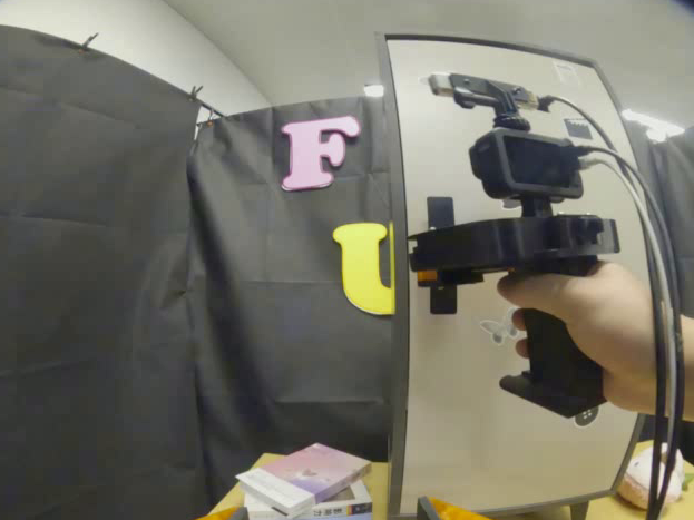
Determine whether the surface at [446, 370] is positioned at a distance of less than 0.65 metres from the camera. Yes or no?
yes
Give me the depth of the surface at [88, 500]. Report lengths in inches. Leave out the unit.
24.4
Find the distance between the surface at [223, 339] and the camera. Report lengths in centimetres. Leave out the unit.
115.9
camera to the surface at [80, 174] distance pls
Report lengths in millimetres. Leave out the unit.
886
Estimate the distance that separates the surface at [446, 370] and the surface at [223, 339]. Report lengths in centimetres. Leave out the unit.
94.7
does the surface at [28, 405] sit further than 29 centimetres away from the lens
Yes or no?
yes
